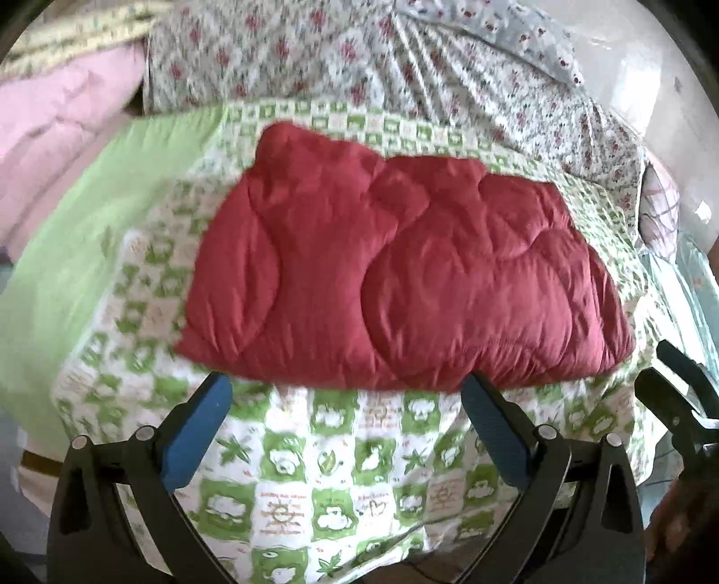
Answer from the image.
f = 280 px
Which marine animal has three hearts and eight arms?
The octopus
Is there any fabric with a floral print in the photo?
Yes, a fabric with a floral print is visible.
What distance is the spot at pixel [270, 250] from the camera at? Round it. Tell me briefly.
0.21 metres from the camera.
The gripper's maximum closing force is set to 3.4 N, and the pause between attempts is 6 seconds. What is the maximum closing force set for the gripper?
The maximum closing force is set to 3.4 N.
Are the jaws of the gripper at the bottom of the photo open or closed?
Open
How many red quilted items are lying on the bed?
Just one
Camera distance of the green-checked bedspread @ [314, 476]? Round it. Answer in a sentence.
The depth is 0.18 metres.
